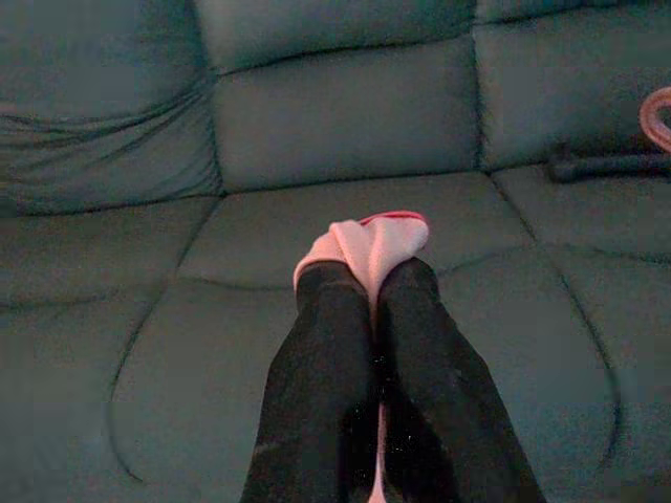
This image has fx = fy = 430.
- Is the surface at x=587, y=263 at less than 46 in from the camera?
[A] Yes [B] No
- [A]
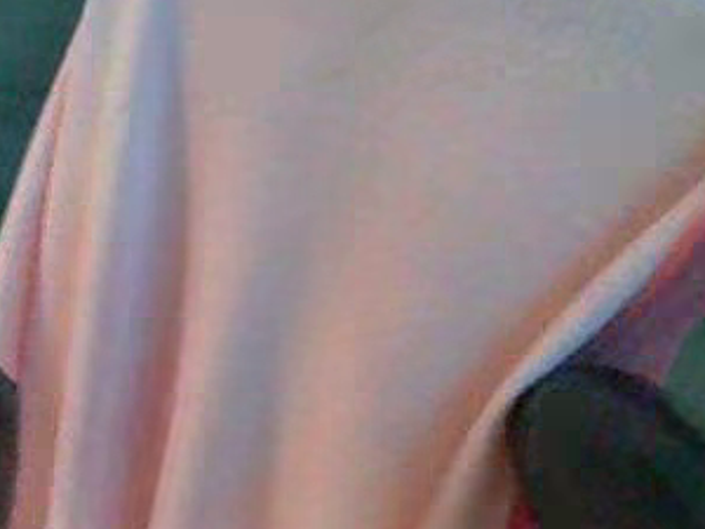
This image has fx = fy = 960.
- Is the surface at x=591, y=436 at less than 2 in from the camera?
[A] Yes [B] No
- [B]
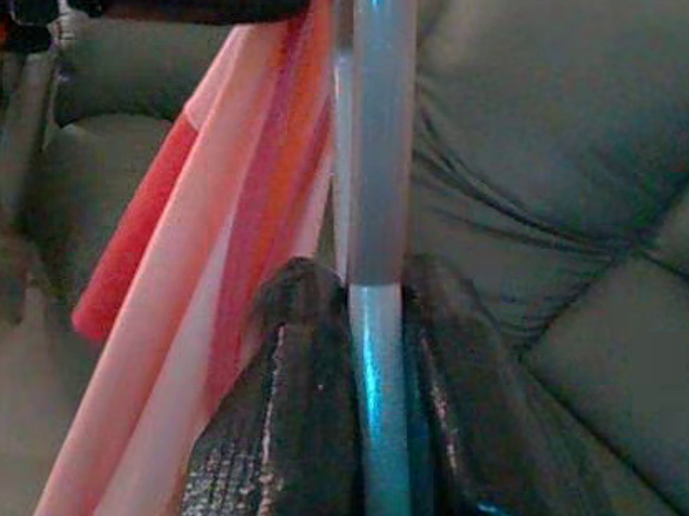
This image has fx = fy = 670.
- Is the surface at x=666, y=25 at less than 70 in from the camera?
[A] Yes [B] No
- [A]
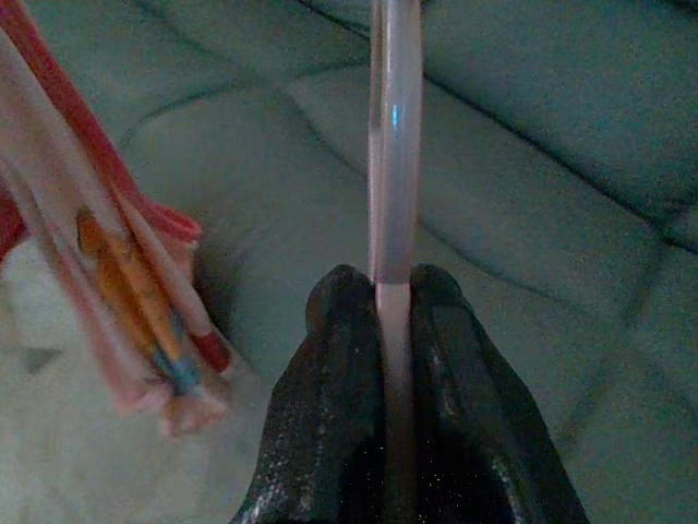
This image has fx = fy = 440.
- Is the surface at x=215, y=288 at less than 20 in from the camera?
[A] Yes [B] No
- [A]
